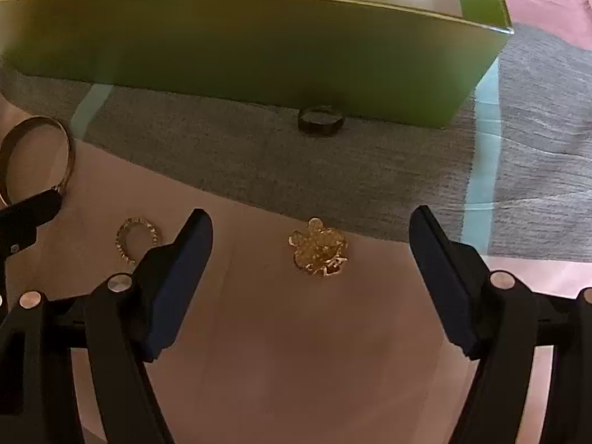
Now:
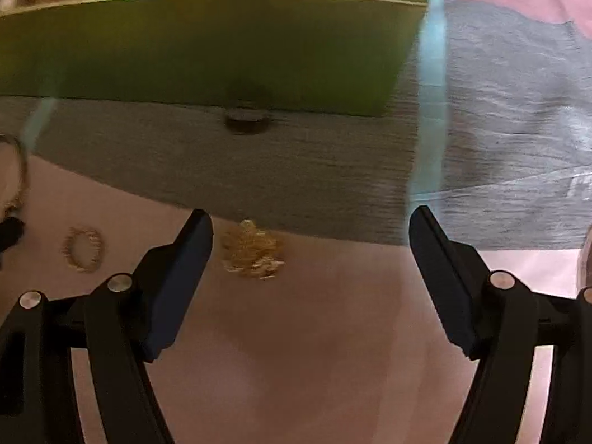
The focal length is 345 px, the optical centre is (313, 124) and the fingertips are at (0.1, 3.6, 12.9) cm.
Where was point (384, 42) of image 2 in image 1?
[459, 61]
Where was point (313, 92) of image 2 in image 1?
[389, 101]
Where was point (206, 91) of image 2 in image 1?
[279, 92]
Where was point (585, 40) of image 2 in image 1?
out of view
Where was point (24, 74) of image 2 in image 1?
[76, 57]
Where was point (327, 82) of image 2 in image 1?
[405, 92]
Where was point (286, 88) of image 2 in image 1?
[360, 96]
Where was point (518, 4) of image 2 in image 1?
[561, 30]
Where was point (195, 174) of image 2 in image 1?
[262, 172]
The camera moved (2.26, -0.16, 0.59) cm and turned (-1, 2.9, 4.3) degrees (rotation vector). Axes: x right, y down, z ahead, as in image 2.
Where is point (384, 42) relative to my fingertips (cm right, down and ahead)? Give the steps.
In image 1: (459, 61)
Lens distortion: too large to triangulate
Depth by eye ~ 10.9 cm
Right of the camera = (x - centre x) * depth / focal length = (384 - 313) * 10.9 / 345 = 2.2 cm
Down from the camera = (y - centre y) * depth / focal length = (42 - 124) * 10.9 / 345 = -2.6 cm
From the fingertips = (right, down, depth) - fingertips = (2.2, -2.6, 10.9) - (0.1, 3.6, 12.9) = (2.1, -6.2, -2.0) cm
Between the fingers? no
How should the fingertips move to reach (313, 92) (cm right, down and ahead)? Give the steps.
In image 1: (389, 101)
Lens distortion: small
Without the rotation = (389, 101) rotated by (1, -2.9, -4.3) degrees = (369, 90)
Disparity in x = 369 - 313 = 56 px
Pixels from centre = 369 - 313 = 56 px
Depth = (focal length * move right - pixels from centre * move ahead) / disparity = (345 * 2.26 - 56 * 0.59) / 56 = (779.7 - 33.04) / 56 = 746.66 / 56 = 13.3 cm
Right of the camera = (x - centre x) * depth / focal length = (313 - 313) * 13.3 / 345 = 0.0 cm
Down from the camera = (y - centre y) * depth / focal length = (92 - 124) * 13.3 / 345 = -1.2 cm
From the fingertips = (right, down, depth) - fingertips = (0.0, -1.2, 13.3) - (0.1, 3.6, 12.9) = (-0.1, -4.8, 0.4) cm
Between the fingers? no
